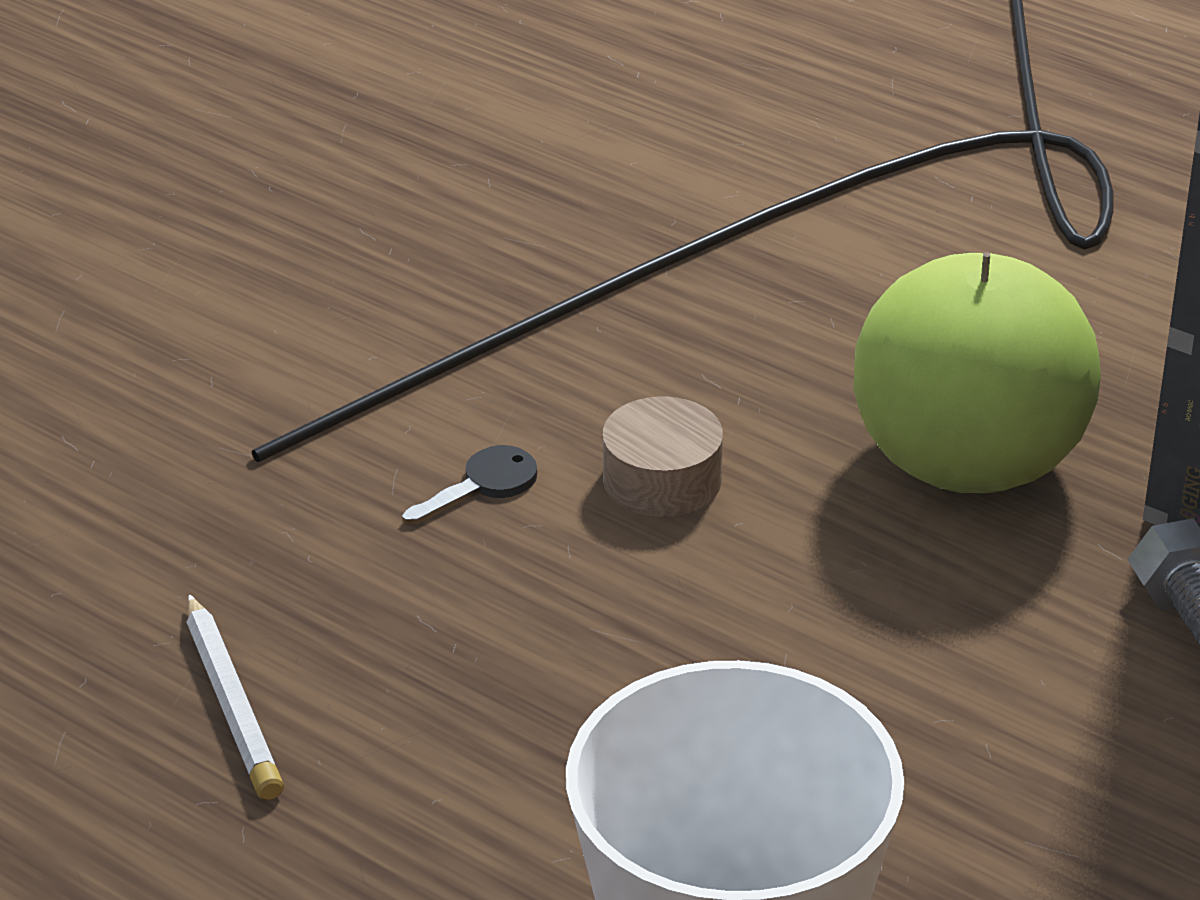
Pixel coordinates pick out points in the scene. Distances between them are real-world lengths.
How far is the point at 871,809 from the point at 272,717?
0.21 meters

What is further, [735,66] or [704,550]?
[735,66]

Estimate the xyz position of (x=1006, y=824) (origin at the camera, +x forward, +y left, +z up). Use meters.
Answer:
(0.853, -0.121, -0.111)

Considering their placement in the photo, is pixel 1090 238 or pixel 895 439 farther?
pixel 1090 238

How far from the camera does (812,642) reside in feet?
3.01

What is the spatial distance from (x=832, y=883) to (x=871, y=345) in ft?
0.88

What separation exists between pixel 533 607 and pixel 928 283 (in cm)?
16.8

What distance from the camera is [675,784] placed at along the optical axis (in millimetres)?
804

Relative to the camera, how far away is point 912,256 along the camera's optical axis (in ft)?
3.57

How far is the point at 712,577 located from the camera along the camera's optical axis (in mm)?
943

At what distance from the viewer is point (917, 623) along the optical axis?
3.031 feet

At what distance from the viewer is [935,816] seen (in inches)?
33.71

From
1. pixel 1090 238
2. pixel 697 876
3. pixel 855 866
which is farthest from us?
pixel 1090 238

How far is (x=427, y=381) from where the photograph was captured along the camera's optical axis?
3.375ft

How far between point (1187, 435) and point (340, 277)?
33.0 centimetres

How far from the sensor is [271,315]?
41.79 inches

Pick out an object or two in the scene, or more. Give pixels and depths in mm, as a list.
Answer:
- pencil (234, 702): 886 mm
- key (482, 478): 979 mm

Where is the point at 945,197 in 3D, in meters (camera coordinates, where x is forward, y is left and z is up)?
(1.120, -0.135, 0.099)
